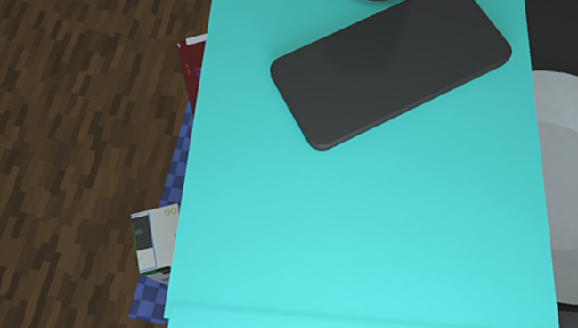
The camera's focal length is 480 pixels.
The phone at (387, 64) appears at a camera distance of 326 millimeters.
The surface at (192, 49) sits 951 millimeters from the camera.
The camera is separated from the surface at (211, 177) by 310 millimeters.
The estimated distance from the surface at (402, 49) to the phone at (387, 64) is 15 millimeters.
